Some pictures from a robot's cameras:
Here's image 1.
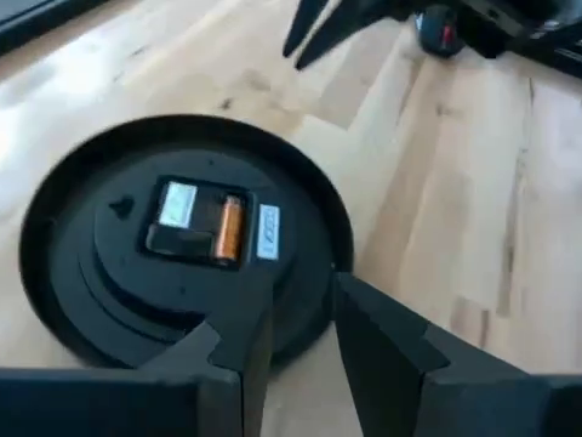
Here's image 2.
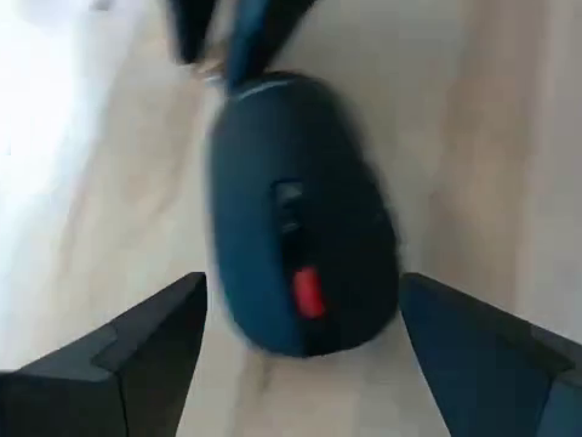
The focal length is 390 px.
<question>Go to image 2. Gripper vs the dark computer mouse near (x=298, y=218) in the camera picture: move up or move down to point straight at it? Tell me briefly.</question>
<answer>Up, in the camera frame.</answer>
